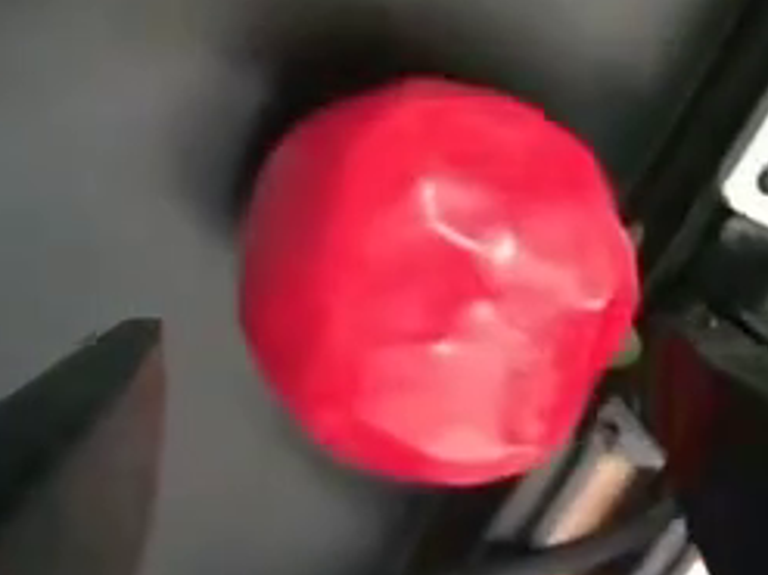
Input: From the camera, how far is the glossy red round fruit? No need to be exact. Write numbers in words.
Output: sixteen centimetres
Input: Planning a pinch grasp on the glossy red round fruit: how wide is it? No need to be exact. Write numbers in words.
Output: seven centimetres
